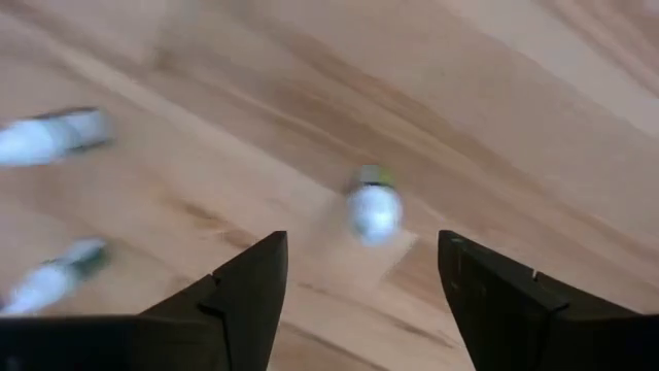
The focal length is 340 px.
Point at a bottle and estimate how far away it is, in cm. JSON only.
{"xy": [54, 279], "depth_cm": 16.0}
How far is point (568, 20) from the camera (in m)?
0.12
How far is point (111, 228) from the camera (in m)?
0.18
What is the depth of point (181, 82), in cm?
14.6
